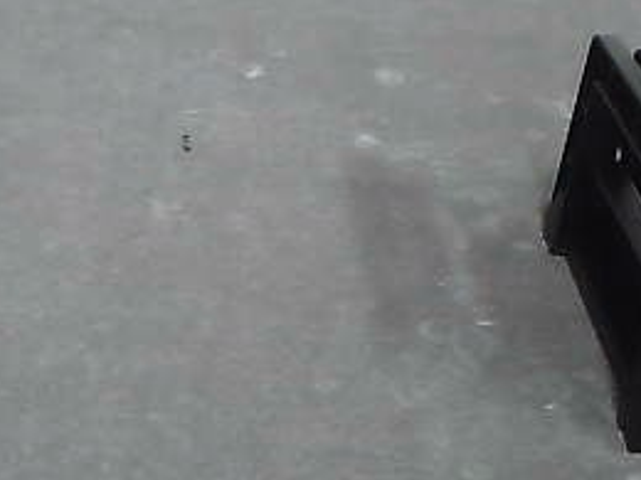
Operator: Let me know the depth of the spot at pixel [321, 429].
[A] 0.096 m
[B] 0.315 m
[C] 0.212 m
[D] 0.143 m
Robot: B
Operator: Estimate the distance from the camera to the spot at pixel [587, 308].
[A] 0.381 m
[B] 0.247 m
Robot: A
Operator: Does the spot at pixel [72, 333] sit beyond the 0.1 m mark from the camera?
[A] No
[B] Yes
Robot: B
